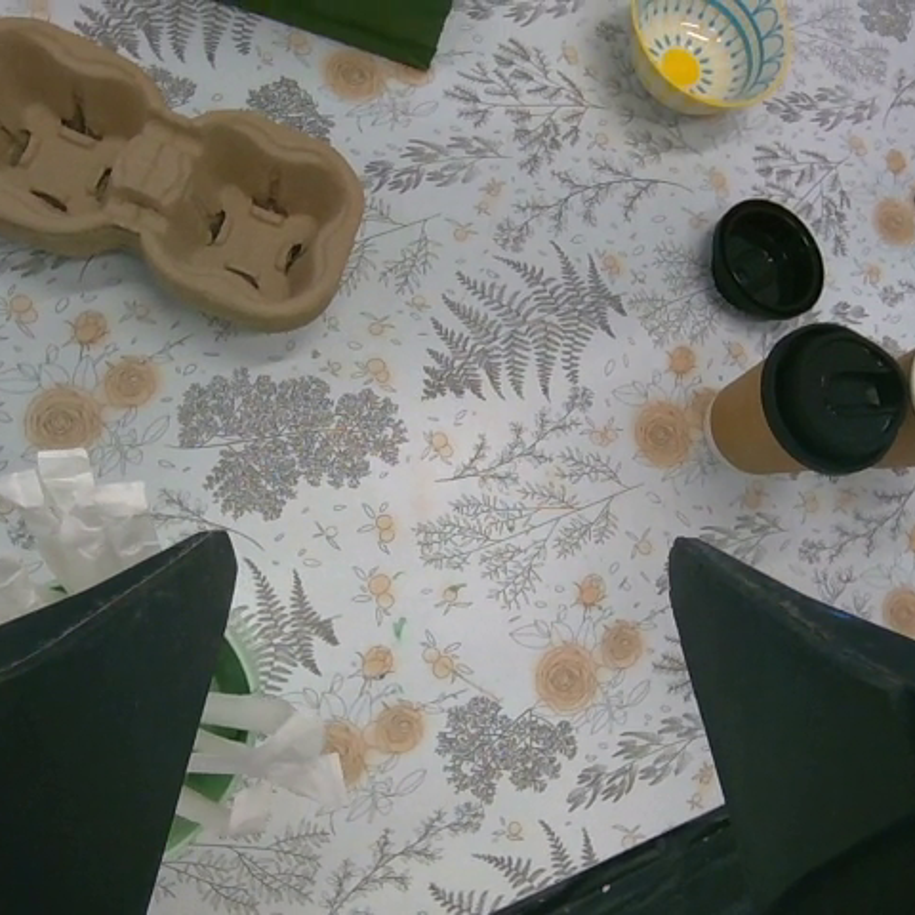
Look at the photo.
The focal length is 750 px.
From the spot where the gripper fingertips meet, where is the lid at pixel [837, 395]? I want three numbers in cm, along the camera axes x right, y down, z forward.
21.4, -5.6, 26.4
